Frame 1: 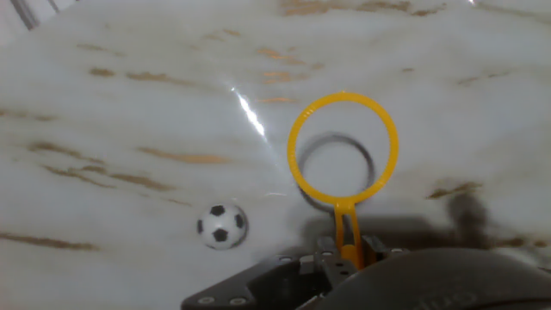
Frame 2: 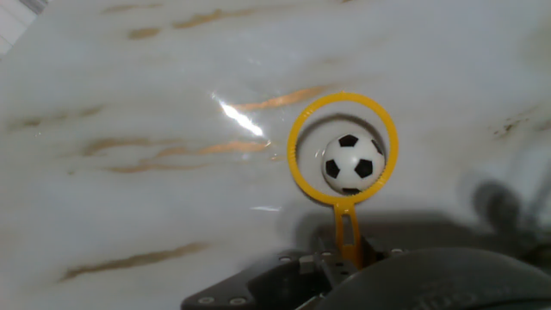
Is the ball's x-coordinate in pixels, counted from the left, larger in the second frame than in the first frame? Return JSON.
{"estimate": "yes"}
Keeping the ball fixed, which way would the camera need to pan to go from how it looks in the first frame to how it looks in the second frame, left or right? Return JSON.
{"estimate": "left"}
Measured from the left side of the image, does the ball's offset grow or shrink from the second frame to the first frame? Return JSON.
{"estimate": "shrink"}
